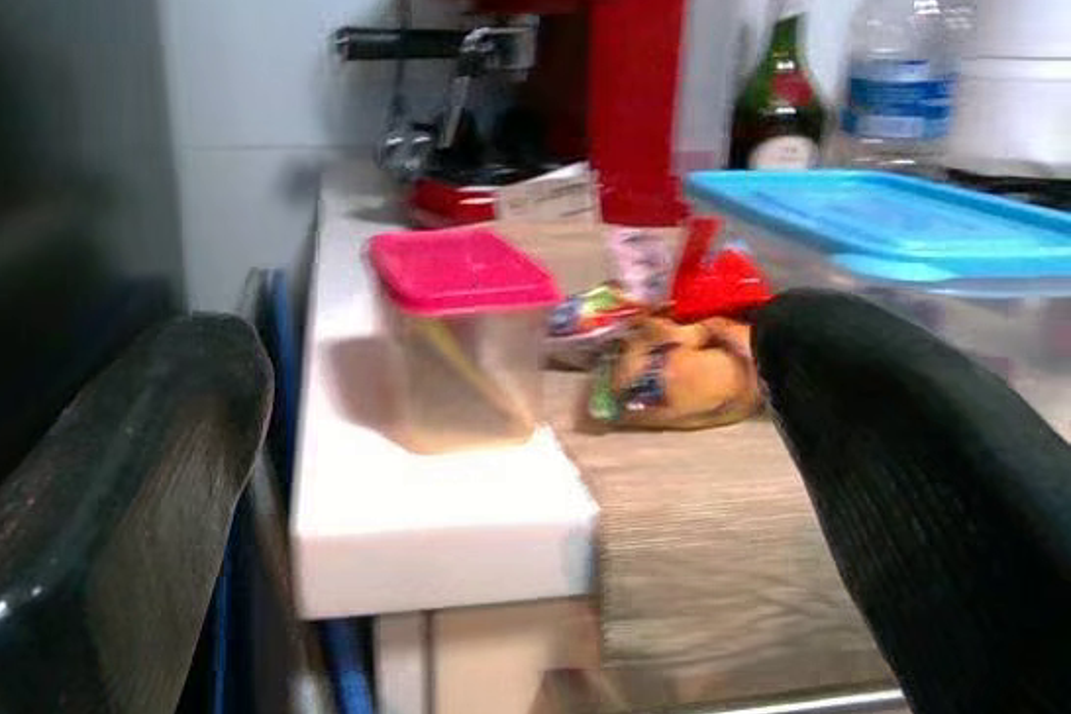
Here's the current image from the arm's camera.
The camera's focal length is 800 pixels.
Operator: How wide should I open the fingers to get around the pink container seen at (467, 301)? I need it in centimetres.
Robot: Somewhere near 5.2 cm.
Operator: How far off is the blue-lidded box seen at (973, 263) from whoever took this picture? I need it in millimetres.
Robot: Somewhere near 278 mm.
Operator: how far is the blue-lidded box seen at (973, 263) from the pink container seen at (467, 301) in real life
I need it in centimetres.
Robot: Just about 17.9 cm.
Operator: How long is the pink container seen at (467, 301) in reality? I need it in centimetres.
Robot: Maybe 8.5 cm.
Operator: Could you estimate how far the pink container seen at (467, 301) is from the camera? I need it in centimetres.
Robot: It's about 26.7 cm away.
